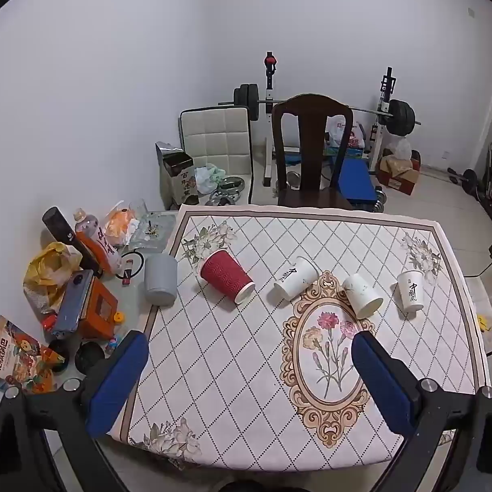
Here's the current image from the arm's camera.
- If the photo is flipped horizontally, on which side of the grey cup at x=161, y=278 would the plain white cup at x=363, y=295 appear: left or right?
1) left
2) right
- 1
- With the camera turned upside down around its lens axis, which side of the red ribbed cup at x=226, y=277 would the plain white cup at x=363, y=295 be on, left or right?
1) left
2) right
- 1
